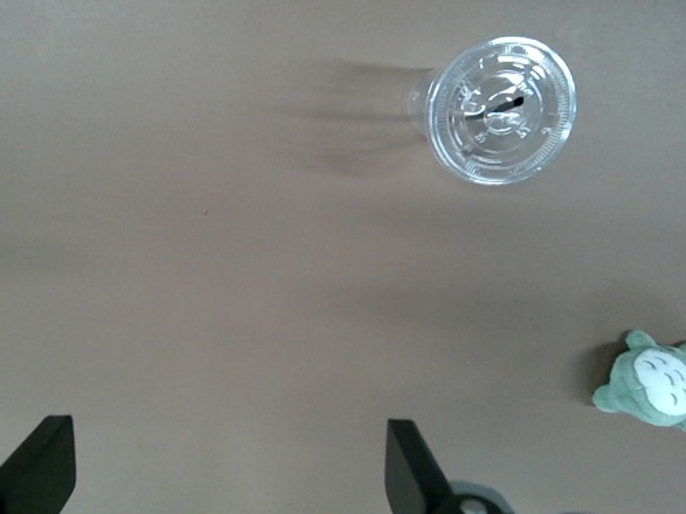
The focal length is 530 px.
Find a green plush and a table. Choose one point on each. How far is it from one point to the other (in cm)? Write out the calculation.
Green plush: pixel (656, 381), depth ~ 50.6 cm
Table: pixel (225, 476), depth ~ 61.2 cm
Gap in the image plane ~ 44.6 cm
Depth gap = 61.2 - 50.6 = 10.6 cm
Distance = sqrt(gap in the image plane**2 + depth gap**2) = sqrt(44.6**2 + 10.6**2) = 45.8 cm
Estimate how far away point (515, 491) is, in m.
0.617
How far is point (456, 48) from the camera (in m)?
0.475
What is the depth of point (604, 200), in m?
0.515
